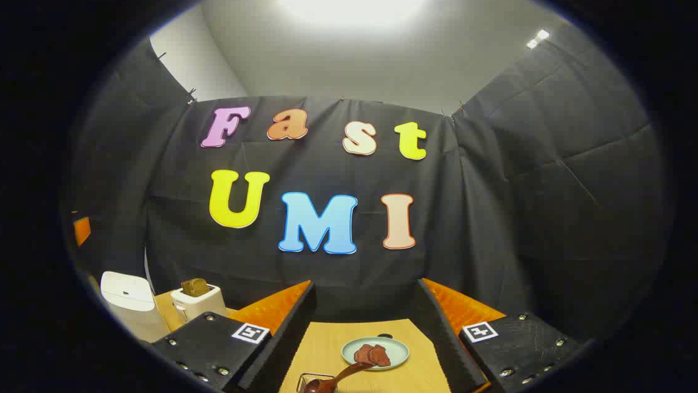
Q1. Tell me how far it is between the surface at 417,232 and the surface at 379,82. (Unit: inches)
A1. ~90.9 in

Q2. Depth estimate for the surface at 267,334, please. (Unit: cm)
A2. ~6.4 cm

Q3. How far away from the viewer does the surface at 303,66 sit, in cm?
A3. ~204.4 cm

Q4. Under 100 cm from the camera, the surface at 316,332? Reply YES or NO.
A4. YES

